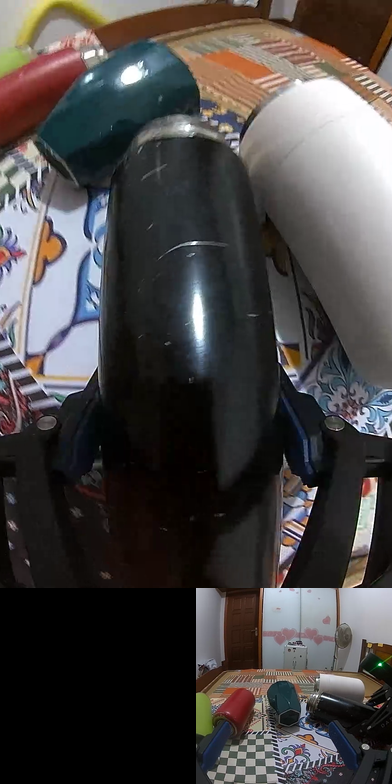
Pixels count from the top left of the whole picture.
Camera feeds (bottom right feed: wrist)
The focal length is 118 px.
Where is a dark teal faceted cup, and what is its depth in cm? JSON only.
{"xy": [285, 704], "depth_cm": 21.5}
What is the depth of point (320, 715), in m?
0.225
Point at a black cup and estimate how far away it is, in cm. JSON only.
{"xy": [337, 708], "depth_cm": 20.5}
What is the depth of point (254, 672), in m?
1.253
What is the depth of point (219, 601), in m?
1.926
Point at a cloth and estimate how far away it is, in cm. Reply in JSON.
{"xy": [250, 765], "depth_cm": 14.0}
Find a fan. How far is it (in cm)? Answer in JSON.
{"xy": [342, 637], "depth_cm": 152.4}
